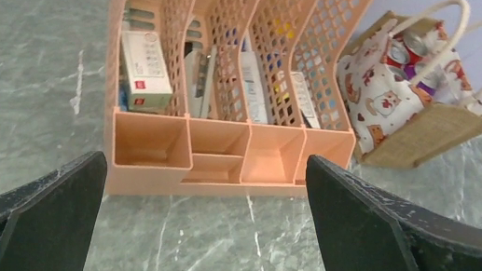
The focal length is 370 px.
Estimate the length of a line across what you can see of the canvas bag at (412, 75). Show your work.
Actual size ≈ 23.8 cm
Opposite edges: (383, 16), (448, 148)
Size in pixels = √((448 - 383)² + (148 - 16)²) = 147 px
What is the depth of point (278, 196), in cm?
51.5
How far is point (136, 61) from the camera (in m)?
0.49
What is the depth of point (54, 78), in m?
0.48
